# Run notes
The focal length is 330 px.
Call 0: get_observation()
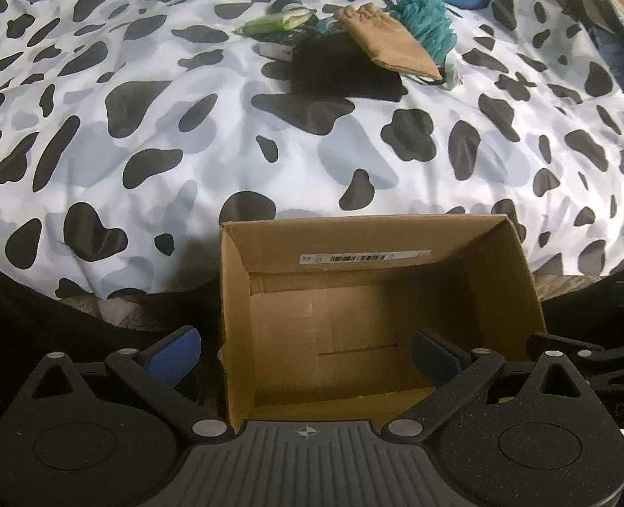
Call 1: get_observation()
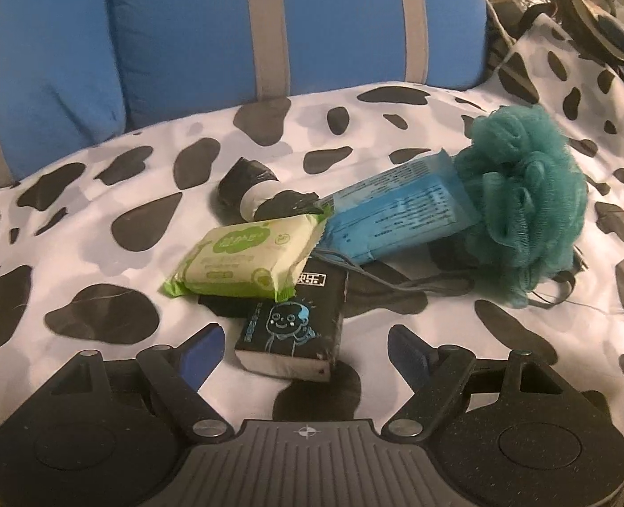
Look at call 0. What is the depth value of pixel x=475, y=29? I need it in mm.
Estimated at 481 millimeters.

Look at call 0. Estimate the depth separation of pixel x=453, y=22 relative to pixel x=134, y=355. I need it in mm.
369 millimeters more distance.

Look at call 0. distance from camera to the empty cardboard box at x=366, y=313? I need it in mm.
It's about 387 millimeters away.

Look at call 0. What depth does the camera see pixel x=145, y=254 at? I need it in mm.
About 296 millimeters.

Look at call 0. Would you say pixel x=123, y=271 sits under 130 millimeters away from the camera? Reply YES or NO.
NO

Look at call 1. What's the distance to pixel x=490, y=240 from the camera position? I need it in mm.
Roughly 176 millimeters.

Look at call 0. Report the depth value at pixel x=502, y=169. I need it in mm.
Maybe 328 millimeters.

